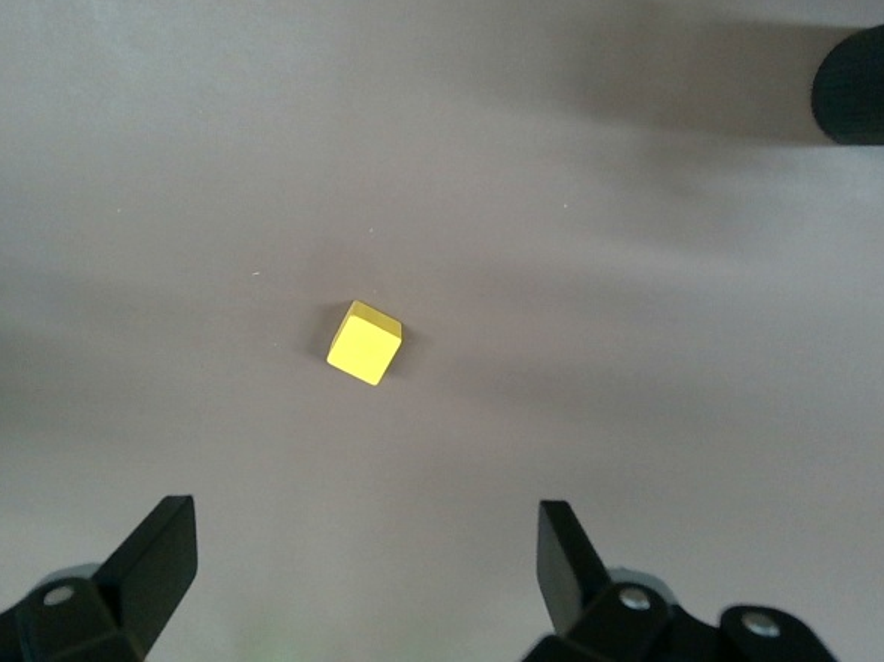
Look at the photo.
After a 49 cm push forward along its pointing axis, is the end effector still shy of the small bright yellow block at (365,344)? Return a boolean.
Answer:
false
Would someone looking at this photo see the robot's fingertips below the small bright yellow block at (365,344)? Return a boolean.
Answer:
true
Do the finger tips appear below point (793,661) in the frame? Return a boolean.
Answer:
false
